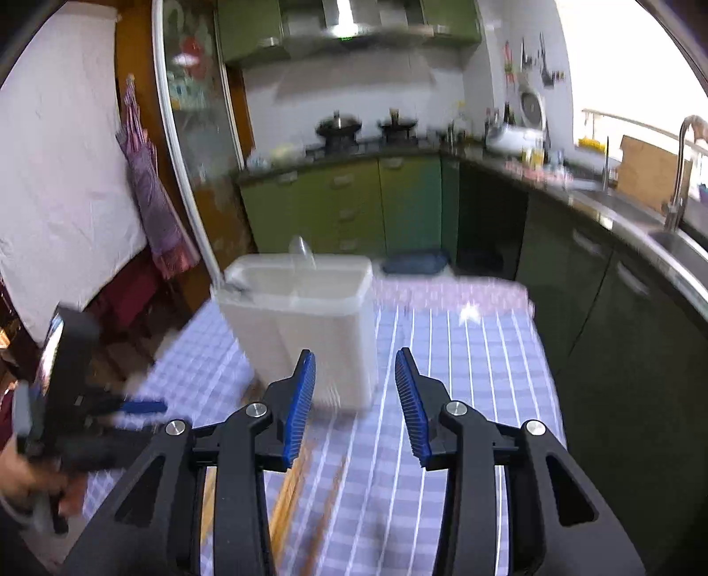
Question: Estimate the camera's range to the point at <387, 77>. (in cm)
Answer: 158.8

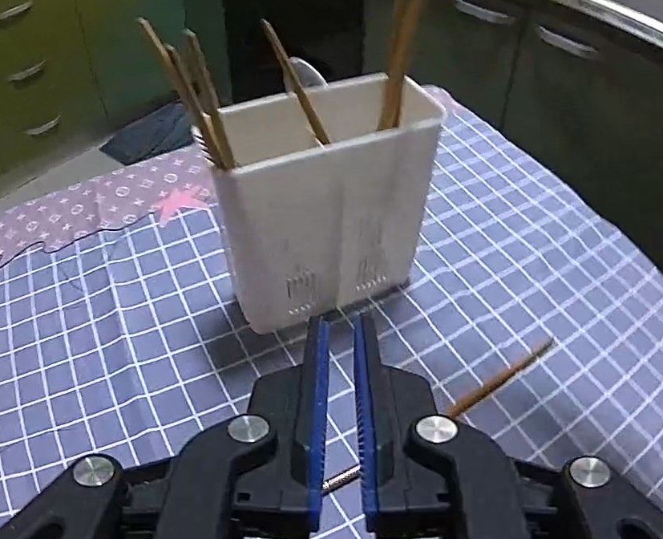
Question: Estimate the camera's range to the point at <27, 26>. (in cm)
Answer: 121.1

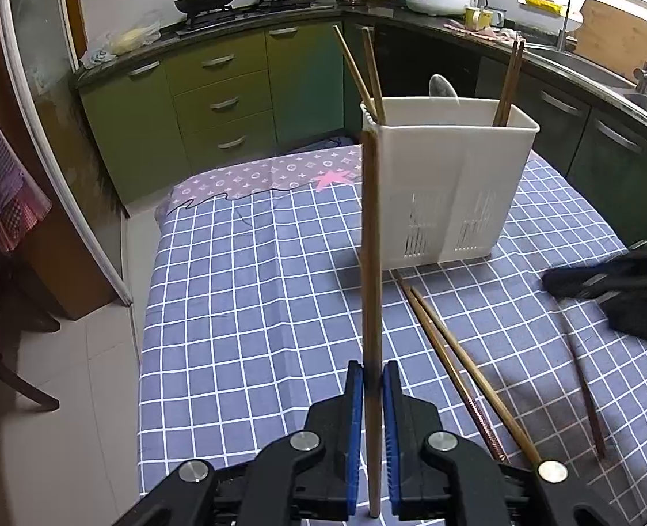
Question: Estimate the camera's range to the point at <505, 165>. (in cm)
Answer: 26.1

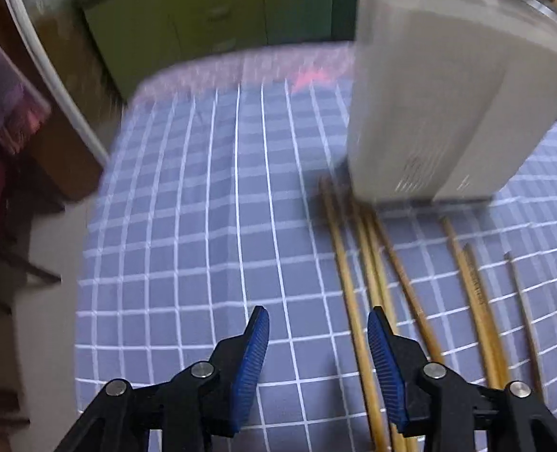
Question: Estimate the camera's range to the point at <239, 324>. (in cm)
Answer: 18.6

